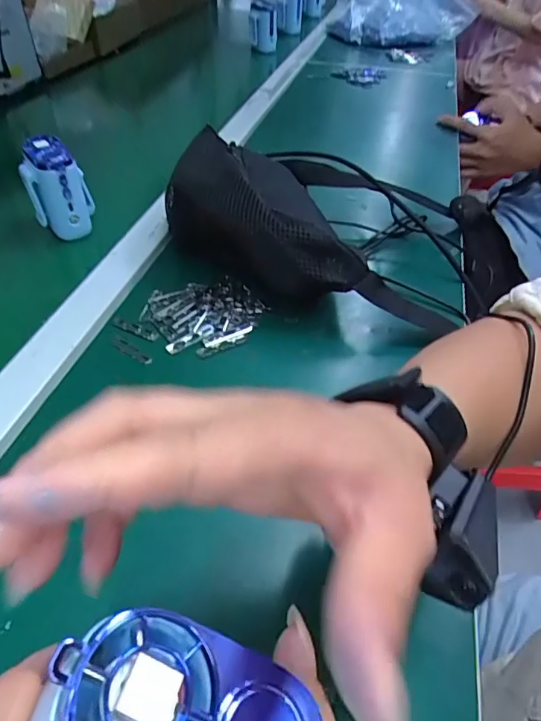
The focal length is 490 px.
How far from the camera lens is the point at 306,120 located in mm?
823

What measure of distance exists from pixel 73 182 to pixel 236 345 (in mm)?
242

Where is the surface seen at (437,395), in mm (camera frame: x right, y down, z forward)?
(75, 16, 218)

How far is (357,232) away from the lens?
52.6cm

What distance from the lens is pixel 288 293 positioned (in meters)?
0.409

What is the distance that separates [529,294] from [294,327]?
18.0cm

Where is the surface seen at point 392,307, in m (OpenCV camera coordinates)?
(0.099, -0.043, 0.394)

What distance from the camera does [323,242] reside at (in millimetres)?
380

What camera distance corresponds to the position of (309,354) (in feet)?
1.329

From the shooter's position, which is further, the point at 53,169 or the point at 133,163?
the point at 133,163

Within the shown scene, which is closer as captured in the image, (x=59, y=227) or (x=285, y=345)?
(x=285, y=345)

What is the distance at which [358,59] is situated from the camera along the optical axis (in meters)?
0.904

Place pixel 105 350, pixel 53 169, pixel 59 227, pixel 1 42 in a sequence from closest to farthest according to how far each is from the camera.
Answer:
1. pixel 105 350
2. pixel 53 169
3. pixel 59 227
4. pixel 1 42

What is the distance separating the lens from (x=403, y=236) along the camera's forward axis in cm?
50.6

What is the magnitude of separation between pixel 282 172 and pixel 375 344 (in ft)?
0.688

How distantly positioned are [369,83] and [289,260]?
0.683 metres

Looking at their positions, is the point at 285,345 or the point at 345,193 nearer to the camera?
the point at 285,345

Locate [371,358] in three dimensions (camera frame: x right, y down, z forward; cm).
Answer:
(8.4, -0.2, 40.4)

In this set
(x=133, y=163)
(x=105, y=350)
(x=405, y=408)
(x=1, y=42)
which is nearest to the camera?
(x=405, y=408)

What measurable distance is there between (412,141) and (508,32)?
90.4 cm

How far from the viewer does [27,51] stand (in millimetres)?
839

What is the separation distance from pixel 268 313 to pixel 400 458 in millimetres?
273

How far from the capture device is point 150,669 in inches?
4.54
